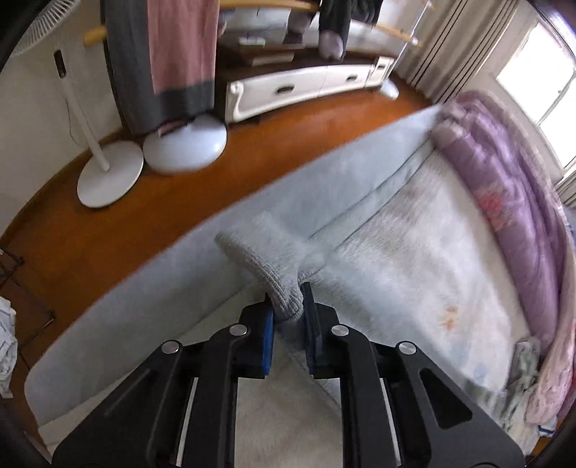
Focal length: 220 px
- How far into the scene is the bed at x=413, y=273, counting from the camera? Give it in centimetres.
= 22.8
- What's the distance to point x=426, y=175 from the camera position? Give it in centimetres.
= 31.0
- Need depth of point x=182, y=365 from the camera. Give it in centimetres.
= 6.3
- So which is further, point x=308, y=107 or point x=417, y=199?
= point x=308, y=107
- Which has the larger distance to the camera, point x=156, y=386 or point x=466, y=323?
= point x=466, y=323
